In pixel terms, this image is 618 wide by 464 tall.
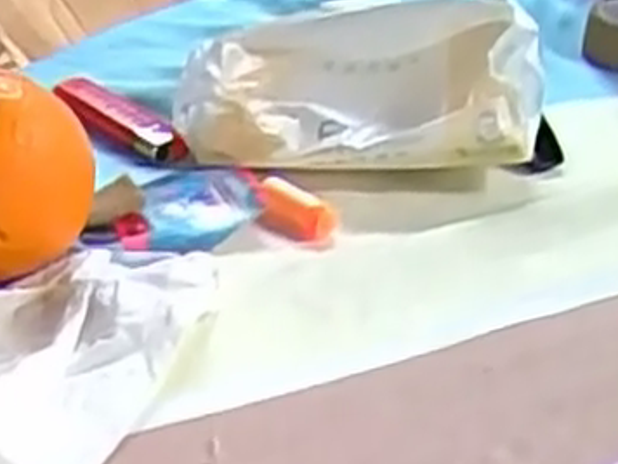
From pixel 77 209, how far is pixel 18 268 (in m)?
0.029

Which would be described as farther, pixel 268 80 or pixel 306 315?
pixel 268 80

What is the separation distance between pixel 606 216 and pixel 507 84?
0.067 m

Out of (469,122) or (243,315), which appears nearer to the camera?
(243,315)

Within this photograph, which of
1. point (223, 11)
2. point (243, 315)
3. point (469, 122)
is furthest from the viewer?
point (223, 11)

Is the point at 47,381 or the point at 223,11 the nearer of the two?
the point at 47,381

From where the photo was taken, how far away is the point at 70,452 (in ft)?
1.175

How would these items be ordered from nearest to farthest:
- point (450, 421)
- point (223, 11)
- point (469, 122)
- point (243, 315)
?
point (450, 421), point (243, 315), point (469, 122), point (223, 11)

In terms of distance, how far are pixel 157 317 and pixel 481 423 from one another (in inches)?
4.26

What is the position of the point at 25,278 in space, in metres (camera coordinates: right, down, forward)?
(-0.100, 0.016, 0.435)

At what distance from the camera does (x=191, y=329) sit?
0.407 m

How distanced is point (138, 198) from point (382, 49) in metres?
0.135

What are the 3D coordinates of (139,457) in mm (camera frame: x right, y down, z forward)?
(-49, 66, 361)

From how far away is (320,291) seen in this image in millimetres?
451

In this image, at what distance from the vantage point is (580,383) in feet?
1.313

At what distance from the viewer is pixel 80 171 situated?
0.430 meters

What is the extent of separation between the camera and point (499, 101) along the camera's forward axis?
50.7cm

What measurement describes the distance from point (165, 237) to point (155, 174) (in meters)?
0.056

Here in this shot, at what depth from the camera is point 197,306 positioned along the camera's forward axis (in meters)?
0.419

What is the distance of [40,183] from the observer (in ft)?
1.365

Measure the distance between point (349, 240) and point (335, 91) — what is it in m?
0.099

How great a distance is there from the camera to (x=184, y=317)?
40.8cm

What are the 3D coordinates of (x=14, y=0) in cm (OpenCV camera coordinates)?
(-50.7, -39.7, 214.8)
